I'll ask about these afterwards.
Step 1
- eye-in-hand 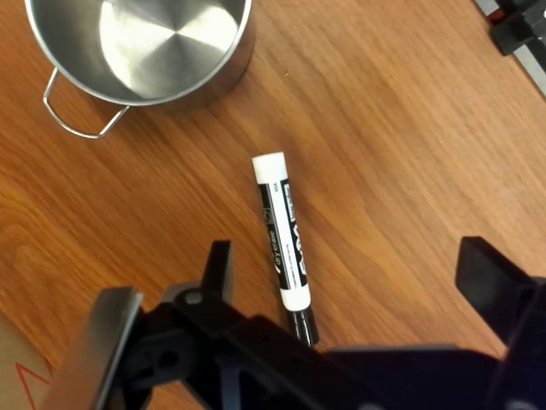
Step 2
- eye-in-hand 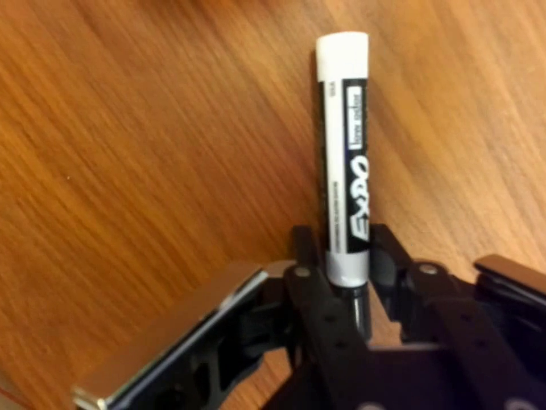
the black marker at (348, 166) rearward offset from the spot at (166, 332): 53 mm
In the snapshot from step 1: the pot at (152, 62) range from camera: 240 mm
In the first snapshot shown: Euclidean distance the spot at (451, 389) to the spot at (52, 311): 264 mm
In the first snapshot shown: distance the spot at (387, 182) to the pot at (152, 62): 154 mm
